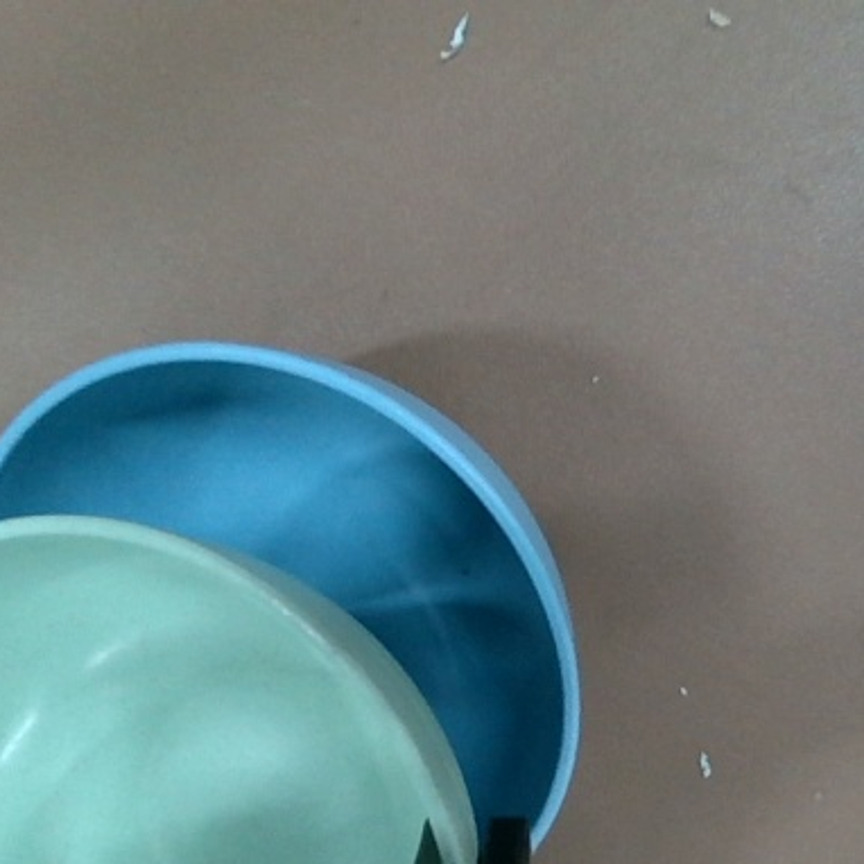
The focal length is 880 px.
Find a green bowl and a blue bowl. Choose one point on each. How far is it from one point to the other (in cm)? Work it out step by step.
Green bowl: at (105, 747), depth: about 18.2 cm
Blue bowl: at (306, 464), depth: about 20.6 cm
Difference across the image: about 7.1 cm
Depth difference = 20.6 - 18.2 = 2.4 cm
Distance = sqrt(difference across the image^2 + depth difference^2) = sqrt(7.1^2 + 2.4^2) = 7.5 cm
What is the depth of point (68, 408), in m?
0.169
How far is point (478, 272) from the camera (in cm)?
20.5
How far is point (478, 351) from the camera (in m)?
0.209
